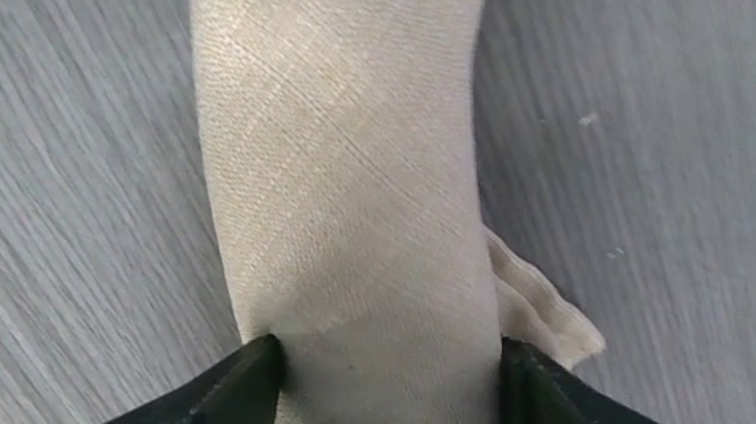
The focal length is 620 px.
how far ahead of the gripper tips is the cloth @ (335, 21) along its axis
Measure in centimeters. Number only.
2.5

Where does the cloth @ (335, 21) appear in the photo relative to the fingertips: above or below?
above

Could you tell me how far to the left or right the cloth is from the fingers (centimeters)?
left: 0.9

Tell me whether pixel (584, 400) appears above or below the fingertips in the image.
below

